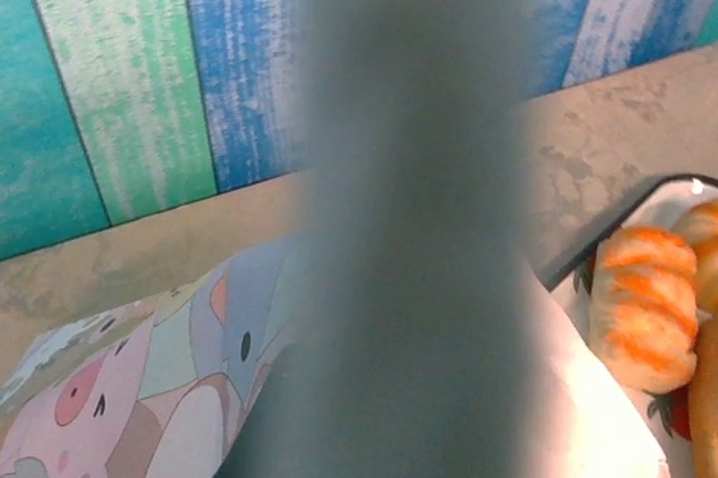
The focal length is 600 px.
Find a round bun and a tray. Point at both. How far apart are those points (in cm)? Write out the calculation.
Round bun: pixel (642, 306), depth: about 36.3 cm
Tray: pixel (675, 194), depth: about 47.9 cm
Gap in the image plane: about 11.3 cm
Depth gap = 47.9 - 36.3 = 11.6 cm
Total distance = sqrt(gap in the image plane^2 + depth gap^2) = sqrt(11.3^2 + 11.6^2) = 16.2 cm
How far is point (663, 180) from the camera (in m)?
0.492
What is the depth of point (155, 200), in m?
0.506
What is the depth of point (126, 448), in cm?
10.9
